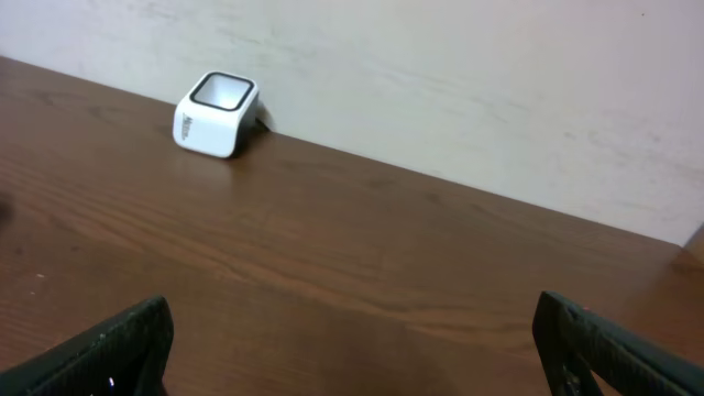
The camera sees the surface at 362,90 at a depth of 22 inches.
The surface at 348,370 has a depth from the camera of 11 inches.
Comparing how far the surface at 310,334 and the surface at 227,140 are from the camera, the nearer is the surface at 310,334.
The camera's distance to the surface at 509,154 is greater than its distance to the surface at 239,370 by 13 inches.
